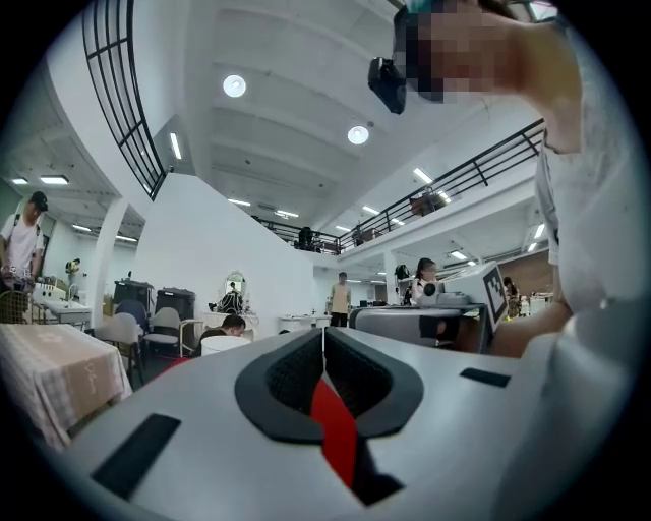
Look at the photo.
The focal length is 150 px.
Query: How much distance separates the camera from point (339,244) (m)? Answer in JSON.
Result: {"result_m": 6.24}
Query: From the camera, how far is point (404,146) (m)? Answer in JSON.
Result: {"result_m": 3.36}
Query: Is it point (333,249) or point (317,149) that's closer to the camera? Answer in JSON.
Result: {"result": "point (317,149)"}
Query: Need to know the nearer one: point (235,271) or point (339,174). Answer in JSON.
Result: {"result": "point (235,271)"}
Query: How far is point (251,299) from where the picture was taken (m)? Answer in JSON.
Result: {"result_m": 2.76}
